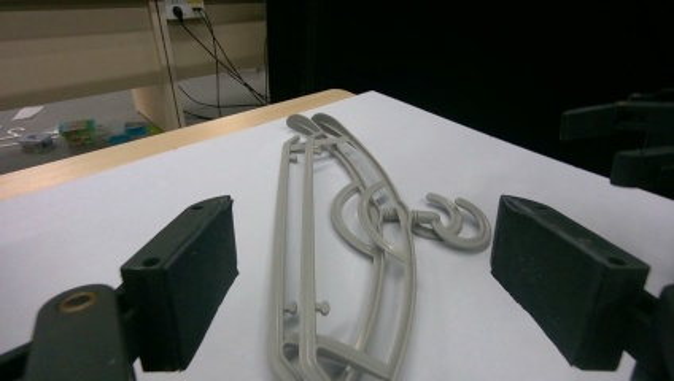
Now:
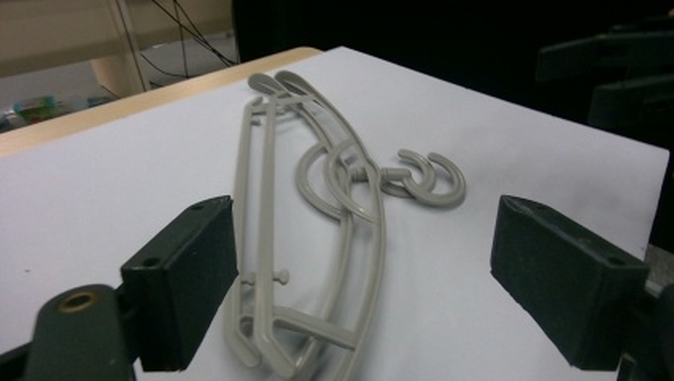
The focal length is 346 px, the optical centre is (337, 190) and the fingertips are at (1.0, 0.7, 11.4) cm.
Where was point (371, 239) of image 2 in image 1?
[402, 277]
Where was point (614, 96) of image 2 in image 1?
[633, 162]
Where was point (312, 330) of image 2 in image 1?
[351, 360]
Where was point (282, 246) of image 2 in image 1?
[321, 279]
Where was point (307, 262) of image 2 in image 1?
[341, 295]
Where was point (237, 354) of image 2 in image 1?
[281, 378]
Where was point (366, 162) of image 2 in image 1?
[397, 204]
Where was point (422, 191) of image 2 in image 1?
[449, 234]
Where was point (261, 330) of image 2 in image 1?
[306, 357]
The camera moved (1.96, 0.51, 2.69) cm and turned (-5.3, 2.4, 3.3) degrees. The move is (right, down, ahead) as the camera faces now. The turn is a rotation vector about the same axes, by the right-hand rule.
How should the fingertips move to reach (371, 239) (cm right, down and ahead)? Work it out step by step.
Same point in image 1: (402, 277)
Lens distortion: small
Without the rotation = (402, 277) rotated by (5.3, -2.4, -3.3) degrees = (390, 240)
Disparity in x = 390 - 371 = 19 px
Pixels from centre = 390 - 337 = 53 px
Depth = (focal length * move right - pixels from centre * move ahead) / disparity = (346 * 1.96 - 53 * 2.69) / 19 = (678.16 - 142.57) / 19 = 535.59 / 19 = 28.2 cm
Right of the camera = (x - centre x) * depth / focal length = (371 - 337) * 28.2 / 346 = 2.8 cm
Down from the camera = (y - centre y) * depth / focal length = (239 - 190) * 28.2 / 346 = 4.0 cm
From the fingertips = (right, down, depth) - fingertips = (2.8, 4.0, 28.2) - (1.0, 0.7, 11.4) = (1.8, 3.3, 16.8) cm
Between the fingers? no
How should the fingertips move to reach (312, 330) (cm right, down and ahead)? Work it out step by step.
Same point in image 1: (351, 360)
Lens distortion: small
Without the rotation = (351, 360) rotated by (5.3, -2.4, -3.3) degrees = (345, 321)
Disparity in x = 345 - 312 = 33 px
Pixels from centre = 345 - 337 = 8 px
Depth = (focal length * move right - pixels from centre * move ahead) / disparity = (346 * 1.96 - 8 * 2.69) / 33 = (678.16 - 21.52) / 33 = 656.64 / 33 = 19.9 cm
Right of the camera = (x - centre x) * depth / focal length = (312 - 337) * 19.9 / 346 = -1.4 cm
Down from the camera = (y - centre y) * depth / focal length = (330 - 190) * 19.9 / 346 = 8.1 cm
From the fingertips = (right, down, depth) - fingertips = (-1.4, 8.1, 19.9) - (1.0, 0.7, 11.4) = (-2.4, 7.4, 8.5) cm
Between the fingers? no
